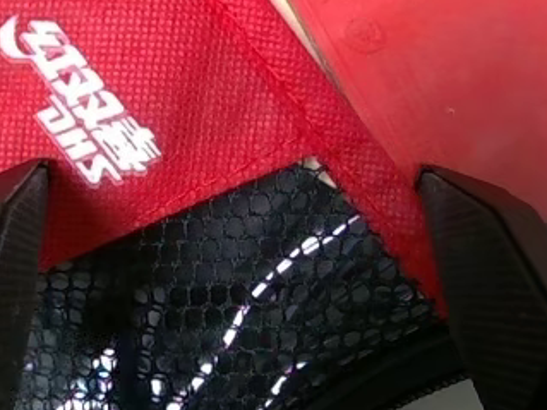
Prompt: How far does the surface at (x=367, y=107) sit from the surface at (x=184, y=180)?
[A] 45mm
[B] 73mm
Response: A

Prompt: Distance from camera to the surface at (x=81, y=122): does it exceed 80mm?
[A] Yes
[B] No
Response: A

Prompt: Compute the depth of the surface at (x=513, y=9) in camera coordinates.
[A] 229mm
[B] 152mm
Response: B

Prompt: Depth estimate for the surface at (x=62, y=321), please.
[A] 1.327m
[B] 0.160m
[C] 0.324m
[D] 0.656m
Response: B

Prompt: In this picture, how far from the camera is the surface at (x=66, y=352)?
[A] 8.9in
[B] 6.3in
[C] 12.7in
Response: B

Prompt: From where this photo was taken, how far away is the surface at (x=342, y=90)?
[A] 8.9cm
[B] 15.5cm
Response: B

